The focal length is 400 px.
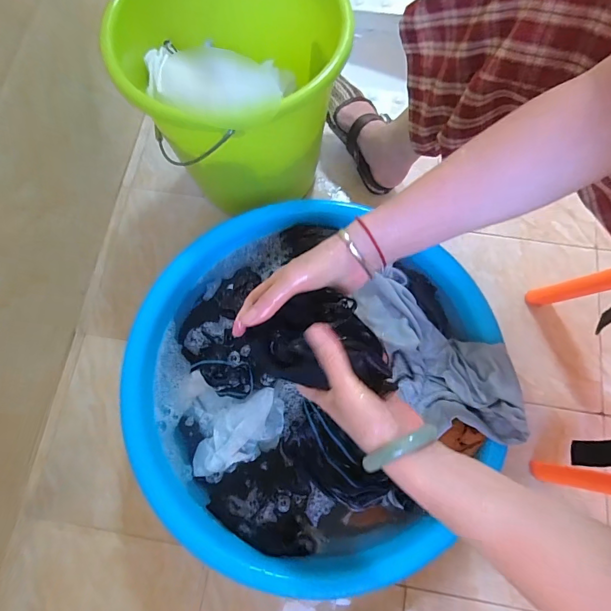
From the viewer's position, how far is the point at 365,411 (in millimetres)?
321

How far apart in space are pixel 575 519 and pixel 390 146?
576 millimetres

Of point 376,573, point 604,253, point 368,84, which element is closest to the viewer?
point 376,573

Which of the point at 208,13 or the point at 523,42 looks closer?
the point at 523,42

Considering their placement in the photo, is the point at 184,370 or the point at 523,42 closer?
the point at 523,42

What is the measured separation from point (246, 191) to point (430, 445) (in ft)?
1.635

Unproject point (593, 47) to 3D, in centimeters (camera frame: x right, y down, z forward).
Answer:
(24.3, -21.8, 33.4)

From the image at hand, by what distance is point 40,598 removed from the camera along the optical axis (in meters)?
0.604

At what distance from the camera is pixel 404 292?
539 mm

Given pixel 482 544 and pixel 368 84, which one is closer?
pixel 482 544

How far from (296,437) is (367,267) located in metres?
0.266

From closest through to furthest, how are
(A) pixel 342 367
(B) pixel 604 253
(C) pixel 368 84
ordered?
1. (A) pixel 342 367
2. (B) pixel 604 253
3. (C) pixel 368 84

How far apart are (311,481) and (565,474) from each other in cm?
37.9

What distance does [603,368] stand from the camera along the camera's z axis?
2.207 feet

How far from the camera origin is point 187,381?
557 mm

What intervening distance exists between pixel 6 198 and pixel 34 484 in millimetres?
447

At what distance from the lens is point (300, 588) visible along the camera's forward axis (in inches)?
17.86

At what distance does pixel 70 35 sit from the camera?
0.615 metres

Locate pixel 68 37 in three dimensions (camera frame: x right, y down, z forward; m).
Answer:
(-0.366, -0.415, 0.614)

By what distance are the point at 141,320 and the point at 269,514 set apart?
1.017 feet

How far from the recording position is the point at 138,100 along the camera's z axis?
48.6 centimetres

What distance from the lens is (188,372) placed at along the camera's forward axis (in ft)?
1.837

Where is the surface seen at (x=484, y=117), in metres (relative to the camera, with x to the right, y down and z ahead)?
(0.207, -0.218, 0.458)
